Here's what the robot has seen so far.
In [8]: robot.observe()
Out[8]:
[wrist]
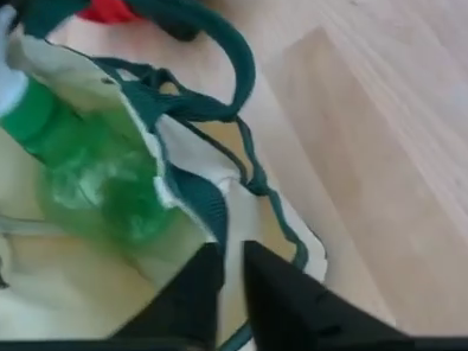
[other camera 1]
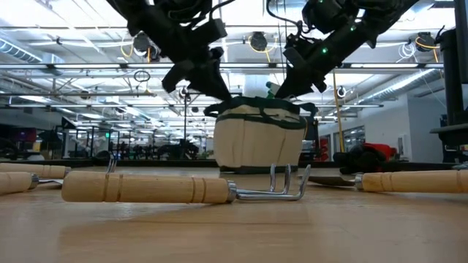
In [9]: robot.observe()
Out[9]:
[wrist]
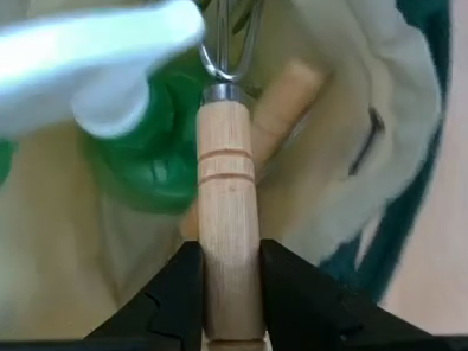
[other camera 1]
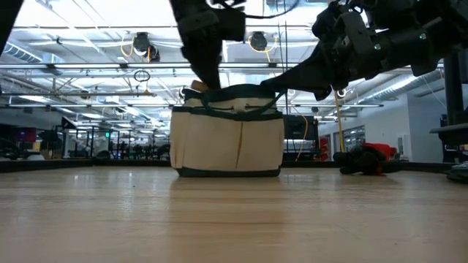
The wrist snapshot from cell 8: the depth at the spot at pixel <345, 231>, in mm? 231 millimetres
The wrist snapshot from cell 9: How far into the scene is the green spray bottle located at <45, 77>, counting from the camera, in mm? 96 millimetres
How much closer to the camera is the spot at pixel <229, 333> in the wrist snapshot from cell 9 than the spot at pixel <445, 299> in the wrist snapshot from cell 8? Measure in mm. 110 millimetres
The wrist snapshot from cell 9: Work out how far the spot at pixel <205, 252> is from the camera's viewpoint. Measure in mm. 99 millimetres
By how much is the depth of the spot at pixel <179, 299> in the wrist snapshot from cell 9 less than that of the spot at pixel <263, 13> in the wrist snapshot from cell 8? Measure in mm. 228 millimetres
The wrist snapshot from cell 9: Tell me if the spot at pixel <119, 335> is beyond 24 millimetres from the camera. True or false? true
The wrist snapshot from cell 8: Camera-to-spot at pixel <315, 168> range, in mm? 249 millimetres
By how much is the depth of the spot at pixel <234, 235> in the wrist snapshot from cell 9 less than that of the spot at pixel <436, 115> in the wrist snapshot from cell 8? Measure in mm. 125 millimetres
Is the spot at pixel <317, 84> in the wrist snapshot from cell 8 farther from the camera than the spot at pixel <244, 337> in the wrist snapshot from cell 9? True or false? true
